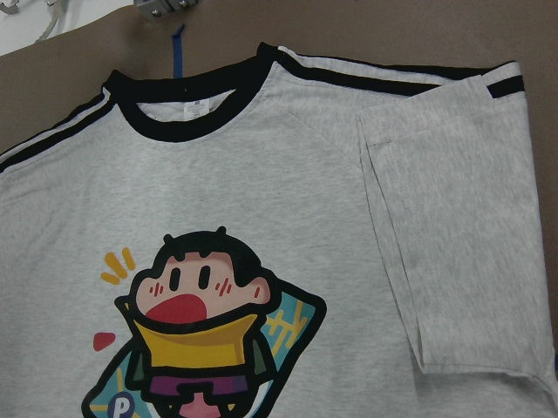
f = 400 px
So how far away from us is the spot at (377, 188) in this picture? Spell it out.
thirty-two centimetres
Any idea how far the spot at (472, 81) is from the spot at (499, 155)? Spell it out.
six centimetres
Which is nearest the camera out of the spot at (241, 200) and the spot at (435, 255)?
the spot at (435, 255)
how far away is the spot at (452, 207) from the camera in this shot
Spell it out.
thirty centimetres
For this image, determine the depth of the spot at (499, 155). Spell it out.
twenty-nine centimetres
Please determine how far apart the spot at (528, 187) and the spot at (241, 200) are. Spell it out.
twenty-two centimetres
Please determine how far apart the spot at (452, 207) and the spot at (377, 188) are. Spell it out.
six centimetres
